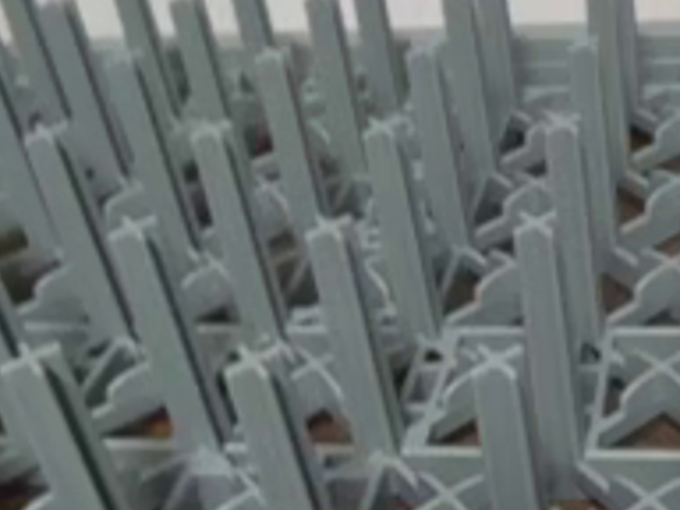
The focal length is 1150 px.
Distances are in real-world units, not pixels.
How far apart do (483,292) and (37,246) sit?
0.182m

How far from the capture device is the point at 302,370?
36.5cm

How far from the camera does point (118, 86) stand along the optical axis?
0.477 m

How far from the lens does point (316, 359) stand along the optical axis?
1.226ft

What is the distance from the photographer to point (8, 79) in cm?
50.1

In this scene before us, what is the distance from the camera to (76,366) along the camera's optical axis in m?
0.398

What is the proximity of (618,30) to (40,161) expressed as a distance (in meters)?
0.221

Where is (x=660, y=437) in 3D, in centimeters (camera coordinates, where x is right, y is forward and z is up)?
(9.1, 31.9, -5.2)

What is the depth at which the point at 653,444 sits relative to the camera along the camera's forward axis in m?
0.318

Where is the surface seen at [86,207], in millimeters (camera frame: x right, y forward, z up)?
(-82, 416, 16)

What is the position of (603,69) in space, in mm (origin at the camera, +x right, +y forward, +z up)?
(103, 441, 73)

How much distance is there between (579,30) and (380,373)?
0.247 m

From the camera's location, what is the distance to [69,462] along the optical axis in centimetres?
27.5

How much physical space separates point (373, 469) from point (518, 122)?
0.205 meters

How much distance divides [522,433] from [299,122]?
21.4 cm

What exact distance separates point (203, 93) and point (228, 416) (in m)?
0.170

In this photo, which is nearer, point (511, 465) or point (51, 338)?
point (511, 465)

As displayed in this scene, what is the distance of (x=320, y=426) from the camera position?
0.351m

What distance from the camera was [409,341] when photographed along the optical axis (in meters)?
0.367
